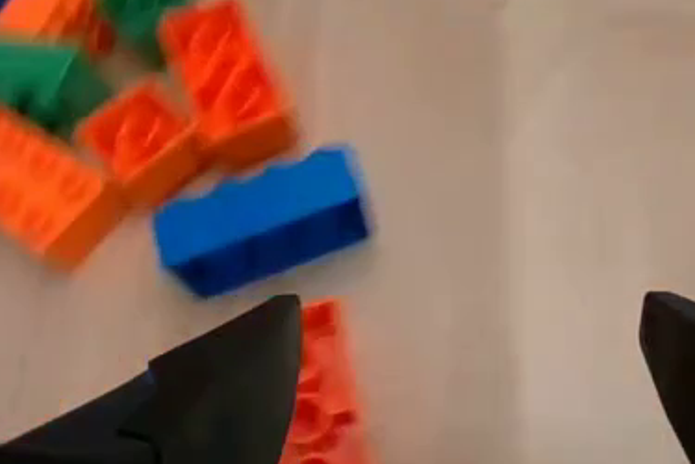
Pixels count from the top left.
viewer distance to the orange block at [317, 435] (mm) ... 166
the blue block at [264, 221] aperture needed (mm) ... 35
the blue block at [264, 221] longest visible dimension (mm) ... 66
